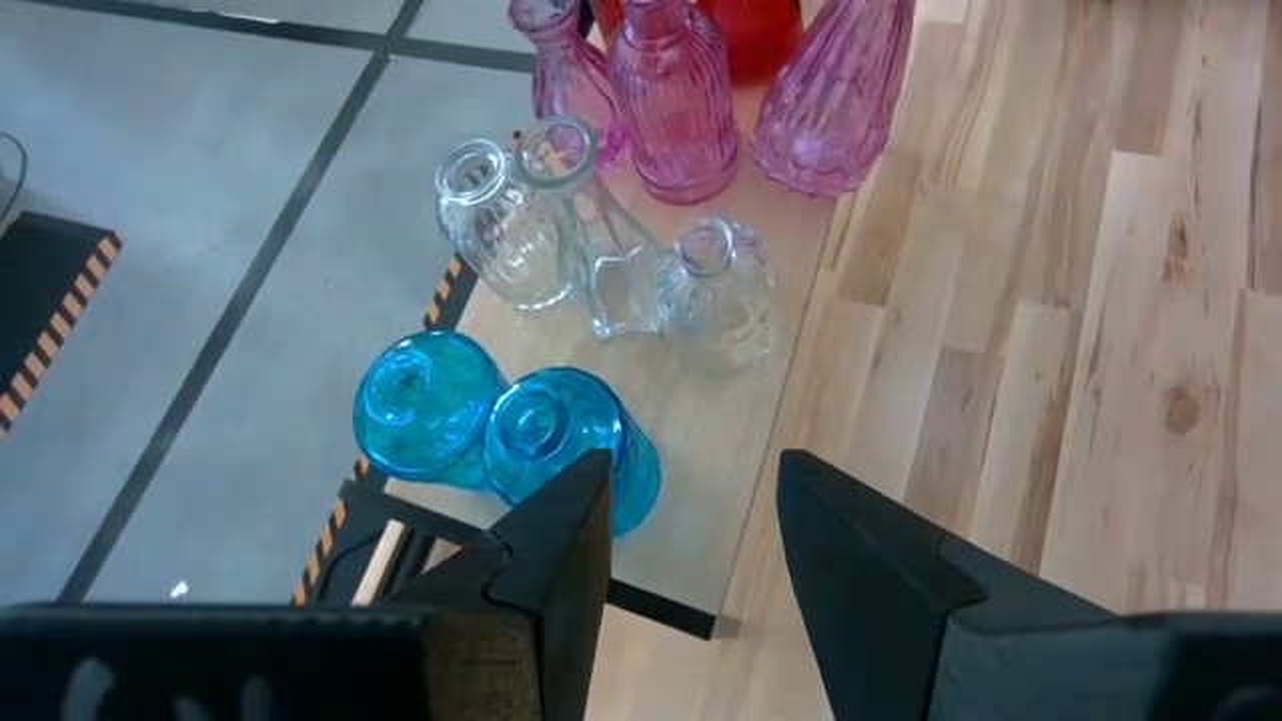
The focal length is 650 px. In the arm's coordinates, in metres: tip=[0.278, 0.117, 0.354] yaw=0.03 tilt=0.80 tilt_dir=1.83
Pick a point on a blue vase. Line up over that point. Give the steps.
Blue vase: at (433, 383)
Where the gripper would land: (790, 611)
Error right in the image ≈ -0.133 m
Error up in the image ≈ 0.080 m
Image right, in the arm's axes = (cos(yaw), sin(yaw)) = (cos(0.03), sin(0.03)) = (1.000, 0.030)
Image up, in the arm's axes = (-sin(yaw), cos(yaw)) = (-0.030, 1.000)
Move = error right × image right + error up × image up = -0.133 × (1.000, 0.030) + 0.080 × (-0.030, 1.000) = (-0.135, 0.076) m
Goal = tip + move = (0.278, 0.117) + (-0.135, 0.076) = (0.143, 0.193) m
Length of the move = √((-0.135)² + 0.076²) = 0.155 m
Lined up to begin with (within 0.02 m)? 0.155 ≥ 0.02, so no
